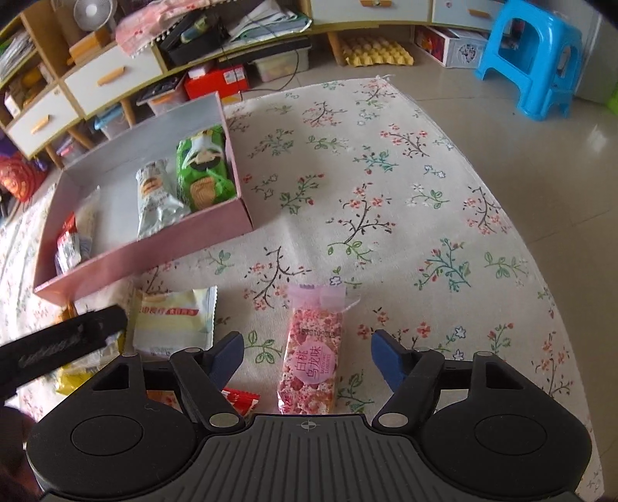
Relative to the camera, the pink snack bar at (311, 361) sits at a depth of 6 inches.
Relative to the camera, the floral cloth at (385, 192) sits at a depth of 9 inches.
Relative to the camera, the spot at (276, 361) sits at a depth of 7 inches.
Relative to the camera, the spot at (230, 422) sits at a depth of 2 inches.
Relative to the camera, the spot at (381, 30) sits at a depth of 36 inches.
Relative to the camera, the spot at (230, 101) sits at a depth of 33 inches.
